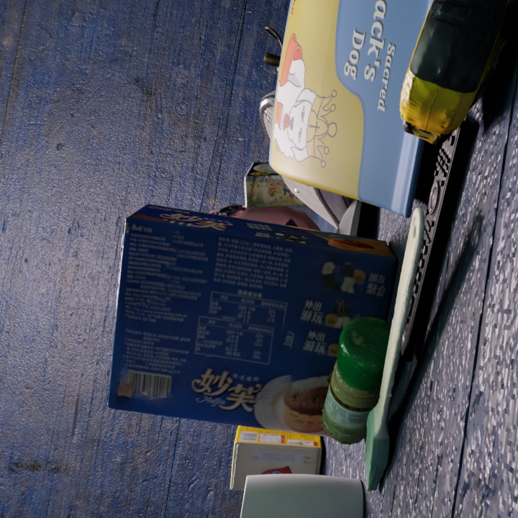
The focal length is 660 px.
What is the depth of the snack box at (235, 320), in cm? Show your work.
Edges: (120, 274), (388, 314)
Real size ≈ 21.9 cm
Size in pixels = √((388 − 120)² + (314 − 274)²) = 271 px
Depth = focal length × real size / size in pixels = 660 × 21.9 / 271 = 53.3 cm
